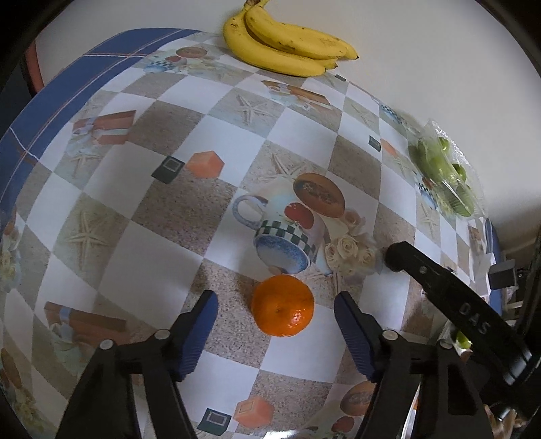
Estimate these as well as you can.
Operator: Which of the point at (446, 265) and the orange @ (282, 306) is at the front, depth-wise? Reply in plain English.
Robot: In this photo, of the point at (446, 265) and the orange @ (282, 306), the one closer to the camera is the orange @ (282, 306).
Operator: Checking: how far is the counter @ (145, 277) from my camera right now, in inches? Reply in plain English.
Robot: The distance from the camera to the counter @ (145, 277) is 4.9 inches.
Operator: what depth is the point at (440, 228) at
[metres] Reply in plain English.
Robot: From the viewpoint of this photo, the point at (440, 228) is 0.234 metres away.
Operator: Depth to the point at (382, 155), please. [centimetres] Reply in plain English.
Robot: Relative to the camera, the point at (382, 155) sits at a depth of 22.9 centimetres.
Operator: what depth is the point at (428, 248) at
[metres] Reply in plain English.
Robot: Measured from the camera, the point at (428, 248) is 0.211 metres away.
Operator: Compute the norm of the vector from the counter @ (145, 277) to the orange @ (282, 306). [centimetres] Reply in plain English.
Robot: The direct distance between the counter @ (145, 277) and the orange @ (282, 306) works out to 9.6 centimetres.
